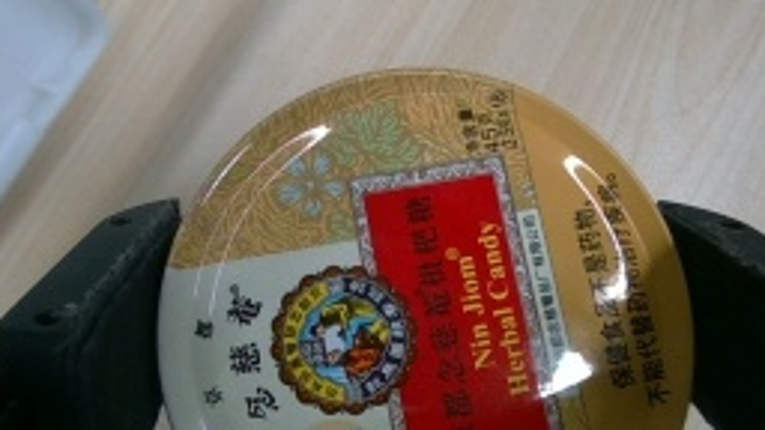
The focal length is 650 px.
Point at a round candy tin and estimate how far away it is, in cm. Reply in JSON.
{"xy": [425, 329], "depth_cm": 7.8}
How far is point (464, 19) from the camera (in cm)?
18.8
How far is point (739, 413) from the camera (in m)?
0.079
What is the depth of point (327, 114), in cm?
8.2
